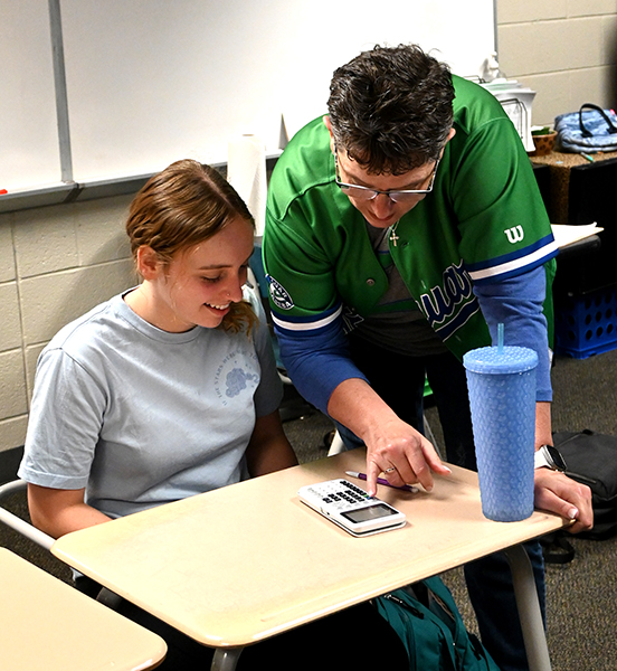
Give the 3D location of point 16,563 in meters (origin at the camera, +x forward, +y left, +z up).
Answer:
(1.16, 0.36, -0.28)

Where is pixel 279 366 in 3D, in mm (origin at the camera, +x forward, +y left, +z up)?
(3203, 97, -104)

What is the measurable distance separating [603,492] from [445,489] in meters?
1.34

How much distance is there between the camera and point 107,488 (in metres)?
1.49

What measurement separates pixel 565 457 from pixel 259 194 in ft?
4.00

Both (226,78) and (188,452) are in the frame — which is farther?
(226,78)

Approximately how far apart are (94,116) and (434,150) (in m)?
1.90

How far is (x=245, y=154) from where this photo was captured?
300 cm

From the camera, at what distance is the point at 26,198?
280 cm

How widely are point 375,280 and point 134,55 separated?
5.70ft

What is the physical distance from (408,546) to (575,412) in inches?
93.8

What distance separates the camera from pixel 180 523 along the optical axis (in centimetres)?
128

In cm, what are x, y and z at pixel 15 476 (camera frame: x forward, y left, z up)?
(303, 94, -45)

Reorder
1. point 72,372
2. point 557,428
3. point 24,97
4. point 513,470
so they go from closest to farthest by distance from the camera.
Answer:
point 513,470 < point 72,372 < point 24,97 < point 557,428

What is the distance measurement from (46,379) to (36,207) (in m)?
1.59

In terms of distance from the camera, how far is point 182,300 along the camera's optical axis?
1.50m

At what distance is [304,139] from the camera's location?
153 centimetres

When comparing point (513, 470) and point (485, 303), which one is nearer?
point (513, 470)

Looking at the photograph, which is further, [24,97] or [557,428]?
[557,428]

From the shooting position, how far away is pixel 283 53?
3.32 m

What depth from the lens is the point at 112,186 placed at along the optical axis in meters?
2.96

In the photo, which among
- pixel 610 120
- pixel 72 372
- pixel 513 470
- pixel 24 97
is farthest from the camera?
pixel 610 120

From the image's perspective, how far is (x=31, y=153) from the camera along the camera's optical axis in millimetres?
2799
